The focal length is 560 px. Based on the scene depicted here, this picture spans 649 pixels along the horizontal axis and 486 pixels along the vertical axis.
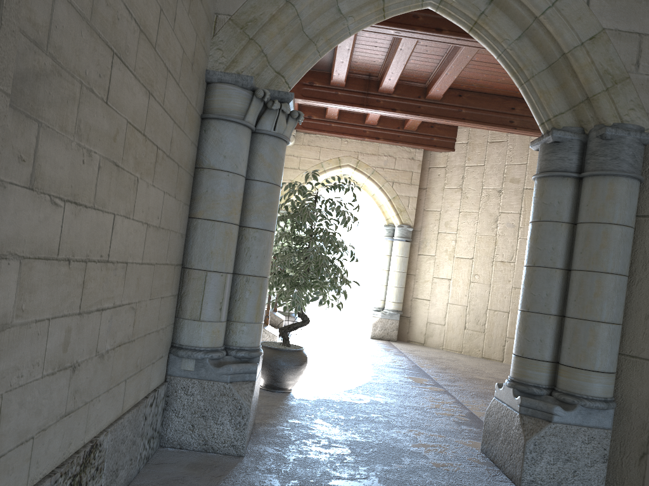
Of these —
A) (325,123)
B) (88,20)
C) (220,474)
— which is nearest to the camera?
(88,20)

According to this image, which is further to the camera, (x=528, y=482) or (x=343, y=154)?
(x=343, y=154)

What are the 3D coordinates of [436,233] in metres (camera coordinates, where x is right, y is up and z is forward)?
(1.69, 0.53, 8.43)

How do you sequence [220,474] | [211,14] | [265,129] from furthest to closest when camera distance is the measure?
[265,129] > [211,14] > [220,474]

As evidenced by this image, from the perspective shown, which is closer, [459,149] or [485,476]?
[485,476]

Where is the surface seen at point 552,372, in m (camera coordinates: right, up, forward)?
(1.13, -0.51, 2.78)

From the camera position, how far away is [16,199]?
107 cm

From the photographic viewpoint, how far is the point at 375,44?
588 cm

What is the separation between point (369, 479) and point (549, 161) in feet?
5.87

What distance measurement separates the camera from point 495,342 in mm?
7651

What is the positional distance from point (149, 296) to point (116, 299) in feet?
1.23

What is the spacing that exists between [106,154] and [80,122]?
0.19 meters

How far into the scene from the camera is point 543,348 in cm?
279

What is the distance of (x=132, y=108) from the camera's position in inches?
65.0

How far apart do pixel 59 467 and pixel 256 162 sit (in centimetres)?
169

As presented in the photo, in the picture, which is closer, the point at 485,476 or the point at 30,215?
the point at 30,215

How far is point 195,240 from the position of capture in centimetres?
256

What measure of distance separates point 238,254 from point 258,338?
431 mm

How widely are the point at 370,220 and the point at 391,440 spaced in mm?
7433

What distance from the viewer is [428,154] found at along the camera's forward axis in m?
8.66

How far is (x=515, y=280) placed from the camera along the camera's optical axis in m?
7.55

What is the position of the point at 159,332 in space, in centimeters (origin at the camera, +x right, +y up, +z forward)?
(-69, -26, 233)

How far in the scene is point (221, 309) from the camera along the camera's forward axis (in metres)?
2.62
